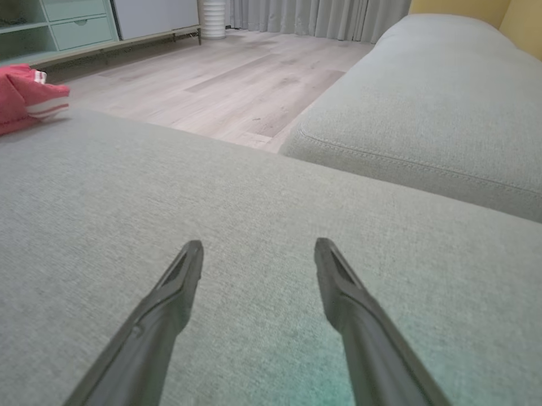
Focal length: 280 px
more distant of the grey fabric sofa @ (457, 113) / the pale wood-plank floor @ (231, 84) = the pale wood-plank floor
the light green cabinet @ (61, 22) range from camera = 159.5 centimetres
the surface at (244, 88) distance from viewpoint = 168.8 centimetres
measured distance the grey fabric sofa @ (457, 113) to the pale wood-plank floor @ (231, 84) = 154.3 centimetres
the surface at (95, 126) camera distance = 32.6 centimetres
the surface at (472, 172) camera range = 35.4 centimetres
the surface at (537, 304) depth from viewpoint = 14.8 centimetres
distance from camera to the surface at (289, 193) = 22.4 centimetres
